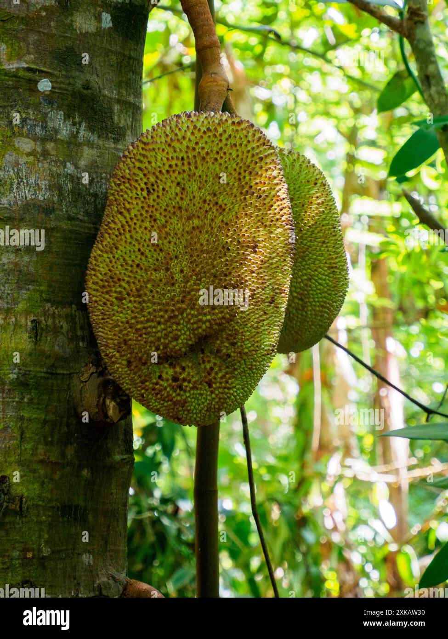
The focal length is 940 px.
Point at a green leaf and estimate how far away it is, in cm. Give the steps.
Pixel: (414, 151)
Opposite edges: (389, 175), (435, 132)
Span in the image = sqrt((435 - 389)**2 + (175 - 132)**2) = 63 px
Real span ~ 8.9 cm
Depth = focal length * real span / span in the image = 940 * 8.9 / 63 = 132.8 cm
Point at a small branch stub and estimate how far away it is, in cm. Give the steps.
Pixel: (140, 590)
Opposite edges: (124, 588), (163, 596)
Span in the image = sqrt((163 - 124)**2 + (596 - 588)**2) = 40 px
Real span ~ 4.8 cm
Depth = focal length * real span / span in the image = 940 * 4.8 / 40 = 112.8 cm
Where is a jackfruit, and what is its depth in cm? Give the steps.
Pixel: (191, 258)
Opposite edges: (178, 422), (209, 115)
Span in the image = sqrt((209 - 178)**2 + (422 - 115)**2) = 309 px
Real span ~ 38.5 cm
Depth = focal length * real span / span in the image = 940 * 38.5 / 309 = 117.1 cm
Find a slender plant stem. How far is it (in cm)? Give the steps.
Pixel: (255, 501)
Opposite edges: (241, 406), (274, 596)
Span in the image = sqrt((274 - 241)**2 + (596 - 406)**2) = 193 px
Real span ~ 30.0 cm
Depth = focal length * real span / span in the image = 940 * 30.0 / 193 = 146.1 cm
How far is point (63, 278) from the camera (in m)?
1.17
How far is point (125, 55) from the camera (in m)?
1.28
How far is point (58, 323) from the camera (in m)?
1.15
